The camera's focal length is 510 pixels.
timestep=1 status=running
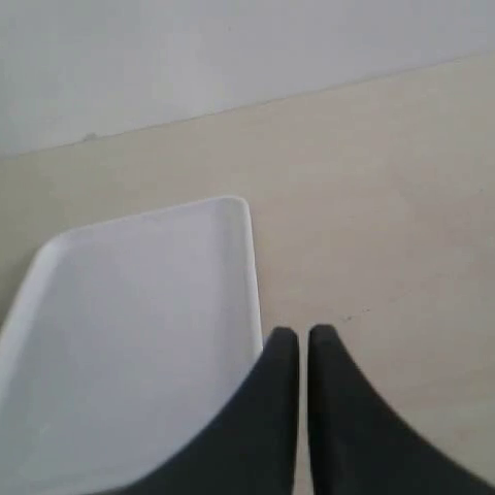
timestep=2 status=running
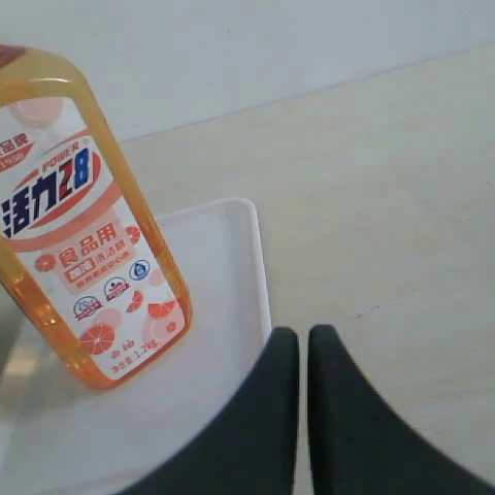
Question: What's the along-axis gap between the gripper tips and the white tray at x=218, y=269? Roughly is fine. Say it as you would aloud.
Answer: twenty-nine centimetres

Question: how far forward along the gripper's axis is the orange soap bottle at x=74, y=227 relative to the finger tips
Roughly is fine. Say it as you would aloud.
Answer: seventeen centimetres

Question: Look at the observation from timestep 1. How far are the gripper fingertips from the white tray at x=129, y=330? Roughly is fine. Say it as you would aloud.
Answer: thirty centimetres

